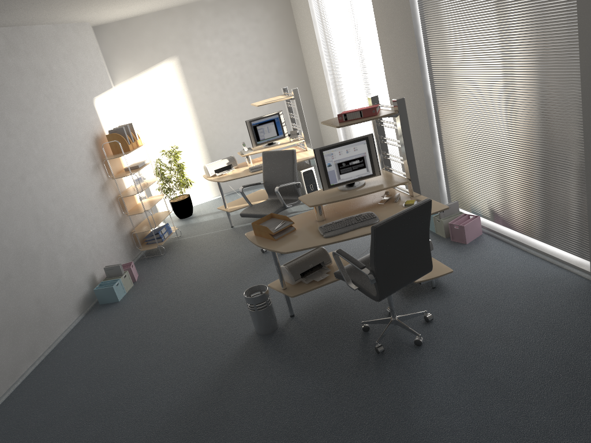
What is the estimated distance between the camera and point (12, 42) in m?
5.23

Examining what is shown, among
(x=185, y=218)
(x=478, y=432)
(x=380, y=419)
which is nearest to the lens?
(x=478, y=432)

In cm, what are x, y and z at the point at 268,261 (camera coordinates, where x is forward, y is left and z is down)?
(566, 30, 44)

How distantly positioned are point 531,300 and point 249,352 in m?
2.19

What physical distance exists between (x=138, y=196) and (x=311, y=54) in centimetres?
347

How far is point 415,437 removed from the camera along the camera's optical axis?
290 centimetres

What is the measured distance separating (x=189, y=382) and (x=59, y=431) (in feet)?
3.25

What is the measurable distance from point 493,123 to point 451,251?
1222 millimetres

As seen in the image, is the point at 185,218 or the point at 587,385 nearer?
the point at 587,385

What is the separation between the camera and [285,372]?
3.75 meters

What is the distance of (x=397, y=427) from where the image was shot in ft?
9.86

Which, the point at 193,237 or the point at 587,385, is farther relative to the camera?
the point at 193,237

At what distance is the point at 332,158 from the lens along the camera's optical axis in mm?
4327

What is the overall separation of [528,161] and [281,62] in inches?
200

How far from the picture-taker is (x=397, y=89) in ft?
18.9

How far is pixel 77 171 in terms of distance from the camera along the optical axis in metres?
5.89

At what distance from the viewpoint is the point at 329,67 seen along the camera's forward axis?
776cm

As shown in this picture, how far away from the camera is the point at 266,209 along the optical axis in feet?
18.3

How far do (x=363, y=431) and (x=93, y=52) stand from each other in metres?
5.82

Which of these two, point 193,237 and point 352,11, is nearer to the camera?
point 352,11

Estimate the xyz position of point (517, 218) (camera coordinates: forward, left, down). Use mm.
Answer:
(4612, -2000, -23)

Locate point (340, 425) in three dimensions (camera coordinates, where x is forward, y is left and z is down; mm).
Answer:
(3130, -274, 1248)

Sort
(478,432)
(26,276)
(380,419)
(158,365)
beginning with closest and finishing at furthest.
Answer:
(478,432)
(380,419)
(158,365)
(26,276)
